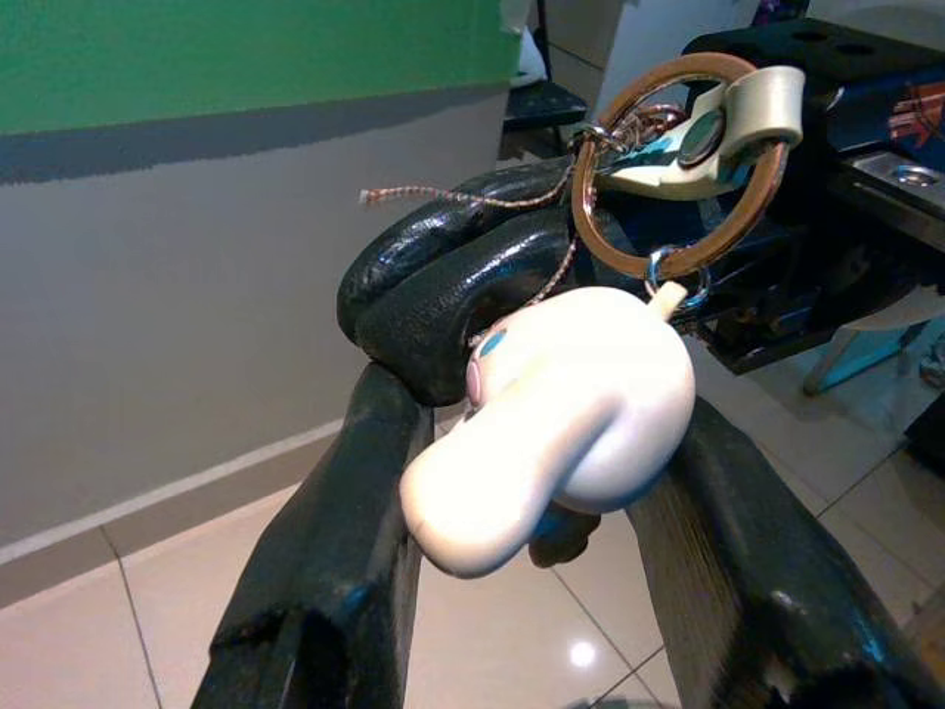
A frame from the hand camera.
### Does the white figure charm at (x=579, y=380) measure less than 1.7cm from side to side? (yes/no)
No.

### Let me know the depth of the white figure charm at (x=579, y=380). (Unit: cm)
It's 6.7cm away.

